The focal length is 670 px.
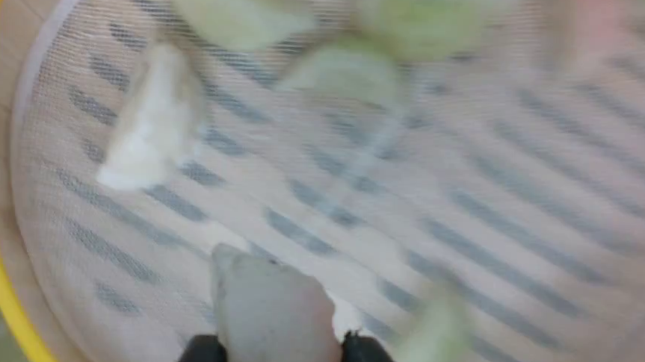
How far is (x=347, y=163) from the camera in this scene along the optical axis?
225 millimetres

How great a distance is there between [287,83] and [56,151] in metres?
0.08

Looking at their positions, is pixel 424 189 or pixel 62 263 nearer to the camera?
pixel 62 263

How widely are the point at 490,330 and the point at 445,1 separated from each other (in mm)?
105

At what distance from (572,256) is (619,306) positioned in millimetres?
21

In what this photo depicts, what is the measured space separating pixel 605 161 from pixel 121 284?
0.527 ft

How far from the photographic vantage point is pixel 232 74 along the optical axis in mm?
221

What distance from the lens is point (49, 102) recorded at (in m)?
0.20

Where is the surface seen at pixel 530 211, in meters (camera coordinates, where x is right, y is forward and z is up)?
(0.067, 0.227, -0.010)

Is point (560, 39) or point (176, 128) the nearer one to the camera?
point (176, 128)

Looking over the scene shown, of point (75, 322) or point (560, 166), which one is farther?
point (560, 166)

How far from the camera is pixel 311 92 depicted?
0.740ft

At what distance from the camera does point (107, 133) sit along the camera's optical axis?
20.9 cm

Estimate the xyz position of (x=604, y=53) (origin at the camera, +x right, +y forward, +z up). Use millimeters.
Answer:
(91, 231, 41)

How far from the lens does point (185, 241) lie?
218 millimetres

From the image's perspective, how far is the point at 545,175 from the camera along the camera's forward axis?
0.748 ft

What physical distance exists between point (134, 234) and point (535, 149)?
0.437 feet

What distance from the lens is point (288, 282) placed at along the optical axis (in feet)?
0.41

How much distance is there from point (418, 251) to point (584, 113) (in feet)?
0.23

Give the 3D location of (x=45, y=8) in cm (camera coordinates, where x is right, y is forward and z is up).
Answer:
(-8.1, 19.5, 5.0)

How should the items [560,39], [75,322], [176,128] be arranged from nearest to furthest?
[75,322], [176,128], [560,39]

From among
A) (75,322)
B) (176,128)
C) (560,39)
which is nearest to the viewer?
(75,322)

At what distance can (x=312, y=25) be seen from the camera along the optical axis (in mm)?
220
